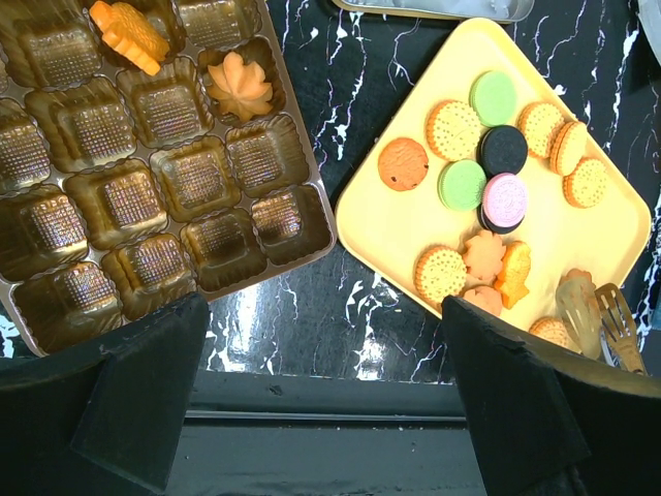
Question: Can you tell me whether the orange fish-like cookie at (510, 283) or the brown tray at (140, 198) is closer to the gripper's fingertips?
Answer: brown tray

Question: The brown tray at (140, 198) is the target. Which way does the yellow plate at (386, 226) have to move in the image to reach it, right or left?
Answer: left

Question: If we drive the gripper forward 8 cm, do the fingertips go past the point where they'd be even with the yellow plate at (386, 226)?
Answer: Nope

